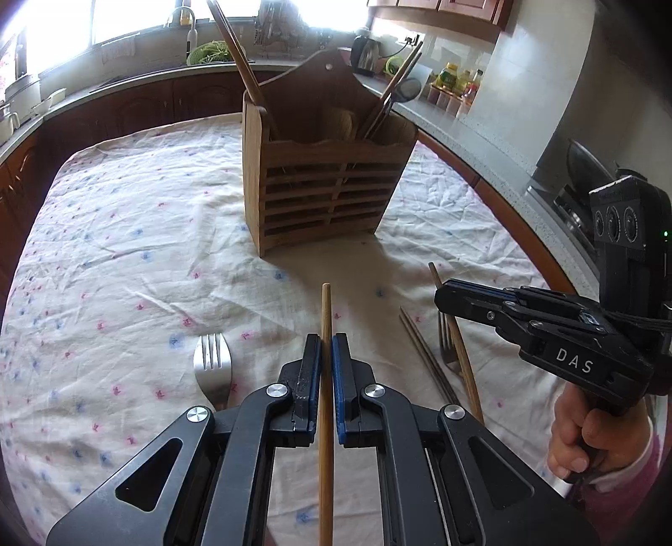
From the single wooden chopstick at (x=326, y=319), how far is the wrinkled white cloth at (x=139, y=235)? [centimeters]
23.1 cm

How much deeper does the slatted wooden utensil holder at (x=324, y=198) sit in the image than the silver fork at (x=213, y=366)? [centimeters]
6.0 cm

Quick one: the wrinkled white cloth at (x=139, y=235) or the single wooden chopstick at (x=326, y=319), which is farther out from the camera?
The wrinkled white cloth

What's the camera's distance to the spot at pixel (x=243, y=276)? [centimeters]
22.4 cm

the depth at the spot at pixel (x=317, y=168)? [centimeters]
19.2 cm

